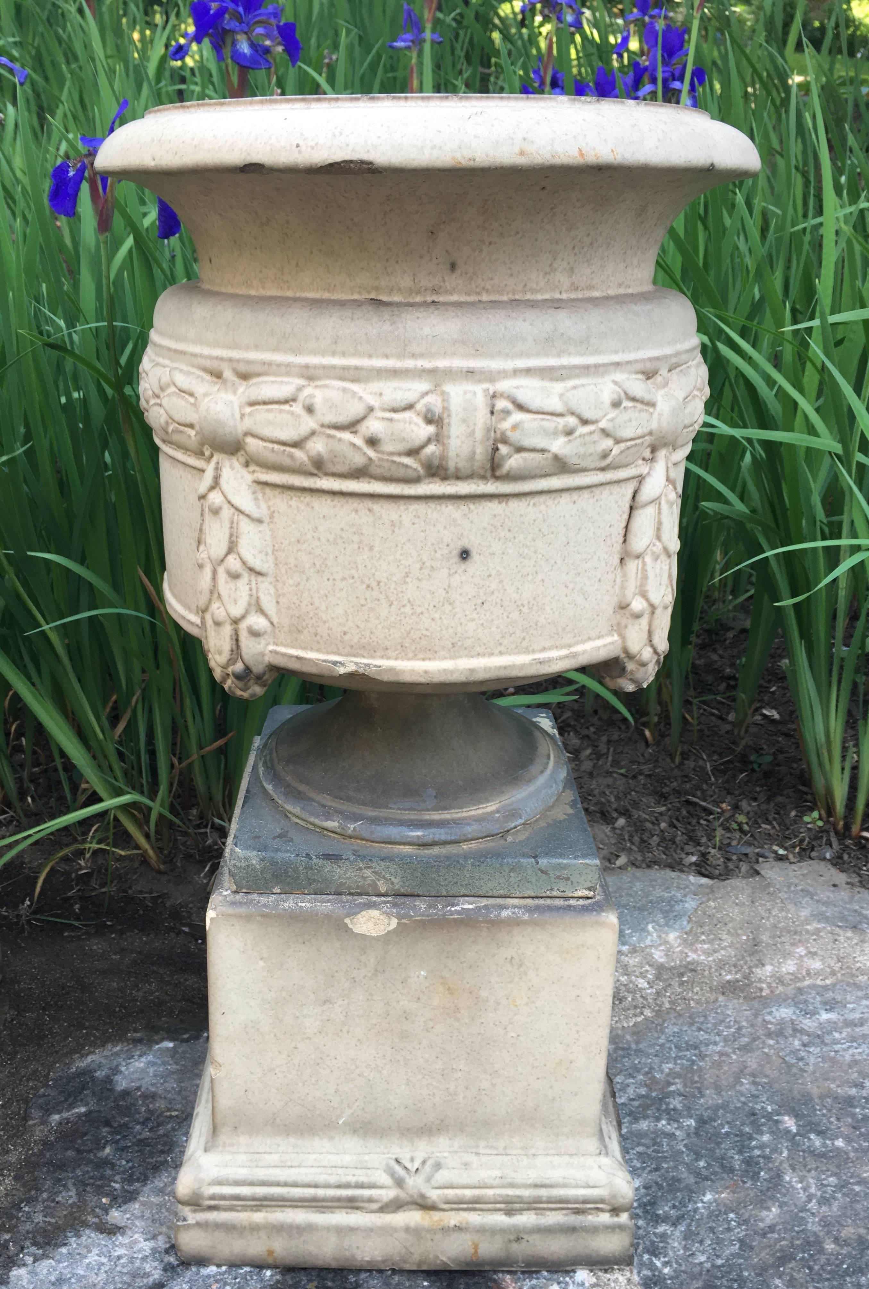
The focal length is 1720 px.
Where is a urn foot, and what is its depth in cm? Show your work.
Position in the image: (411, 767)
Opposite edges: (259, 765), (564, 772)
Apparent span = √((564 - 259)² + (772 - 765)²) = 305 px
Real span ≈ 23.2 cm
Distance = focal length × real span / apparent span = 1720 × 23.2 / 305 = 130.8 cm
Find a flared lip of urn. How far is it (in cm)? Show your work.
Position in the image: (426, 136)
Opposite edges: (106, 141), (746, 136)
Apparent span = √((746 - 106)² + (141 - 136)²) = 640 px
Real span ≈ 38.7 cm
Distance = focal length × real span / apparent span = 1720 × 38.7 / 640 = 104.0 cm
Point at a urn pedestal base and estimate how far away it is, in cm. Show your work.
Position in the image: (408, 1061)
Opposite edges: (392, 1266), (531, 713)
Apparent span = √((531 - 392)² + (1266 - 713)²) = 570 px
Real span ≈ 42.1 cm
Distance = focal length × real span / apparent span = 1720 × 42.1 / 570 = 127.0 cm
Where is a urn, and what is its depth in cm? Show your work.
Position in the image: (422, 574)
Opposite edges: (404, 1259), (440, 95)
Apparent span = √((440 - 404)² + (1259 - 95)²) = 1165 px
Real span ≈ 79.1 cm
Distance = focal length × real span / apparent span = 1720 × 79.1 / 1165 = 116.8 cm
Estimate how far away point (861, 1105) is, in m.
1.405
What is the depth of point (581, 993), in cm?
125.5
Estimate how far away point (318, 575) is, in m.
1.141
